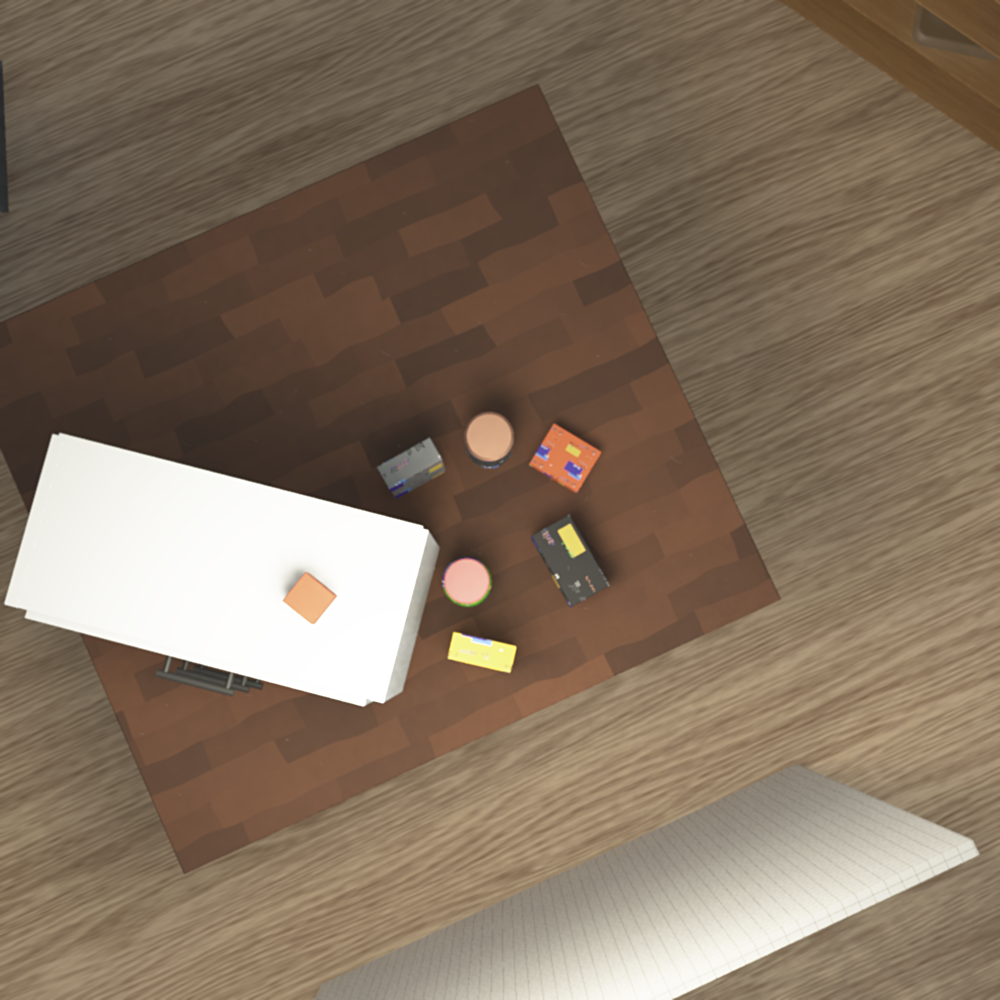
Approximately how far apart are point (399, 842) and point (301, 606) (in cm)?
123.9

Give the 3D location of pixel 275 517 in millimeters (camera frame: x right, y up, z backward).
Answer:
(-293, -23, -2041)

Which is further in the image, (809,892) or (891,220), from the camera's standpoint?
(891,220)

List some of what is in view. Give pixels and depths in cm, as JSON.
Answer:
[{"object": "can", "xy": [489, 439], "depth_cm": 233.9}]

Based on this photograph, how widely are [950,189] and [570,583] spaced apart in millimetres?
1406

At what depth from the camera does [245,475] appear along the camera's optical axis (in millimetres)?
2444

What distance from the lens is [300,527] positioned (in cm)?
204.0

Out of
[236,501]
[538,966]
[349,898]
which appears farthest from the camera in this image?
[349,898]

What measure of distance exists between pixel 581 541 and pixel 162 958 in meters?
1.352

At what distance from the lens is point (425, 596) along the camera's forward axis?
7.835 ft

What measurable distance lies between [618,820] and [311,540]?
1302 millimetres

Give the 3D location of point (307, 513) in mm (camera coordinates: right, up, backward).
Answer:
(-251, -18, -2041)

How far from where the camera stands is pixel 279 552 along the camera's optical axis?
2037 mm

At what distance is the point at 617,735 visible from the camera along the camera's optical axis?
3.114 meters

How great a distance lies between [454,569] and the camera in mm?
2314

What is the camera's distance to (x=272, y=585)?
2.033m

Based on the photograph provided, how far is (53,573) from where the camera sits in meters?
2.034

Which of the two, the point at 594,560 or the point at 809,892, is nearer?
the point at 809,892
